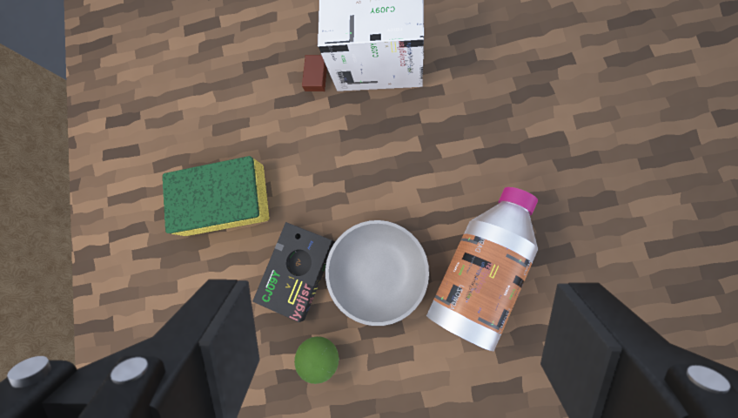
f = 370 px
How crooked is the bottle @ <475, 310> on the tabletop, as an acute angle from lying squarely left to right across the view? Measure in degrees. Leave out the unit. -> 64
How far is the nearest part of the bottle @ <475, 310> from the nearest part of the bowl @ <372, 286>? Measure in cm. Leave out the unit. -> 1
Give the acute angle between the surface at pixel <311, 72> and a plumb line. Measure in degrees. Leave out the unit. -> 90
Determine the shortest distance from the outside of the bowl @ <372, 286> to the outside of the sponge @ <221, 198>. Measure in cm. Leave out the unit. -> 8
